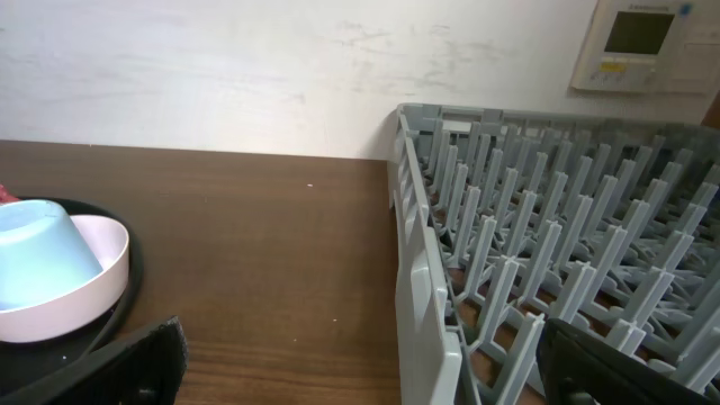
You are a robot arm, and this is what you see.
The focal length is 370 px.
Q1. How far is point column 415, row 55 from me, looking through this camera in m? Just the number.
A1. 0.539

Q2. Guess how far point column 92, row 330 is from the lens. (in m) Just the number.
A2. 0.289

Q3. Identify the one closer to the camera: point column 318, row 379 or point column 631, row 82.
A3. point column 318, row 379

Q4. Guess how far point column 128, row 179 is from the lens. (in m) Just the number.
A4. 0.518

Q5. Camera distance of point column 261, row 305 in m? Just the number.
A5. 0.327

